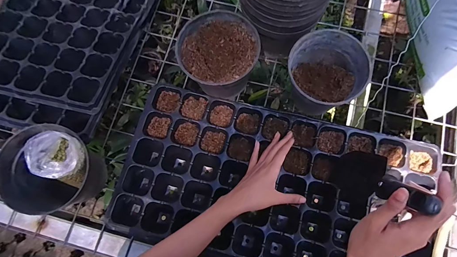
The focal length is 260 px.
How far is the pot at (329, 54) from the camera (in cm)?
44.1
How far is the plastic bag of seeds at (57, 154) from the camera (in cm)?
35.8
